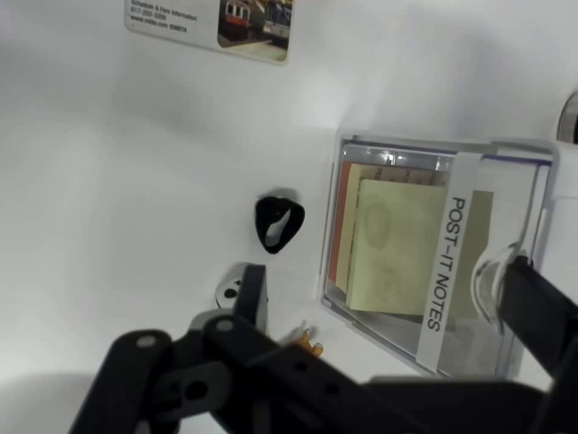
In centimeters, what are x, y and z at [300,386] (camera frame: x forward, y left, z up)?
(8.5, -0.2, -3.3)

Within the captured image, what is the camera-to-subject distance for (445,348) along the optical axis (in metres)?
0.189

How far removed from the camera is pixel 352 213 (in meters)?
0.250

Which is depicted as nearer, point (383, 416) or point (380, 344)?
point (383, 416)

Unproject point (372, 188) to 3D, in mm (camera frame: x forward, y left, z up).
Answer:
(233, -45, 15)

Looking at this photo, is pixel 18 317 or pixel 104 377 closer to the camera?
pixel 104 377

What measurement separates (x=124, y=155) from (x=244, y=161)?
61 millimetres

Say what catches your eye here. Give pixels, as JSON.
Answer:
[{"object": "clear Post-it holder", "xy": [402, 241]}, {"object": "black ring", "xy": [278, 222]}]

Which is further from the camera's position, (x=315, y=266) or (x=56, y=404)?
(x=315, y=266)

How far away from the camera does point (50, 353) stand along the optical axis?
21.3cm

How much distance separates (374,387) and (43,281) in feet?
0.564

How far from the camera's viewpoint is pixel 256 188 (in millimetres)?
249

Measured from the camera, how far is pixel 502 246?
16.8 centimetres

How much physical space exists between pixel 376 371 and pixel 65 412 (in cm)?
21.2

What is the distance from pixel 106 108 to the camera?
0.660ft

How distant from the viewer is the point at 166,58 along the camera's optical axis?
20.9cm

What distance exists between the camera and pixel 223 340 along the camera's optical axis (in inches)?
4.28

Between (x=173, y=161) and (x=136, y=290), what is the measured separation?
68mm
